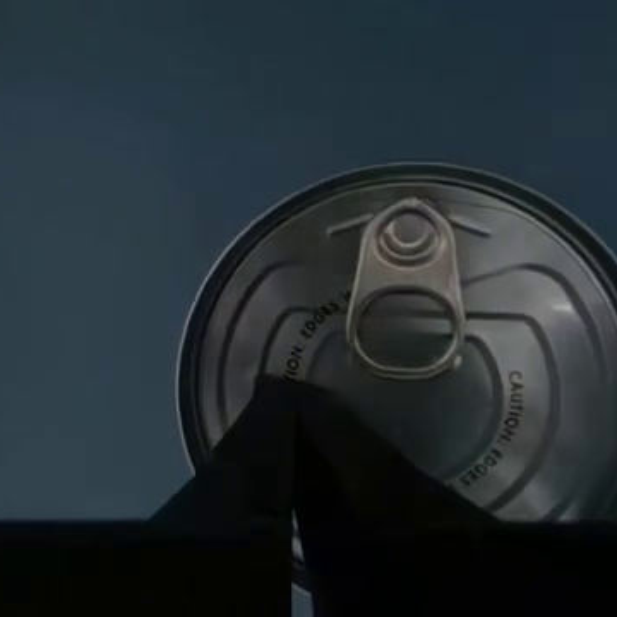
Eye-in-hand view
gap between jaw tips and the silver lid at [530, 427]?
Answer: 4.9cm
